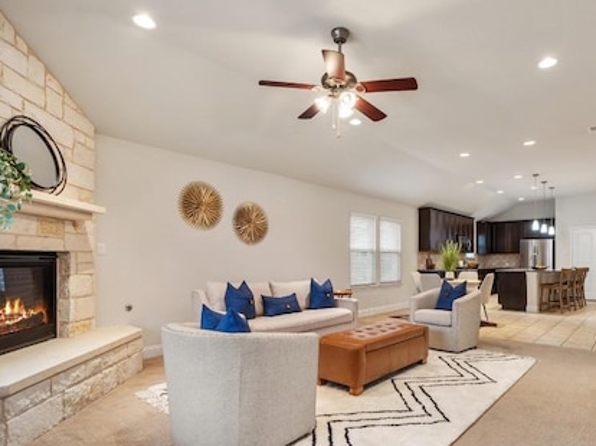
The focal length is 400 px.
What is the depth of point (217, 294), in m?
4.707
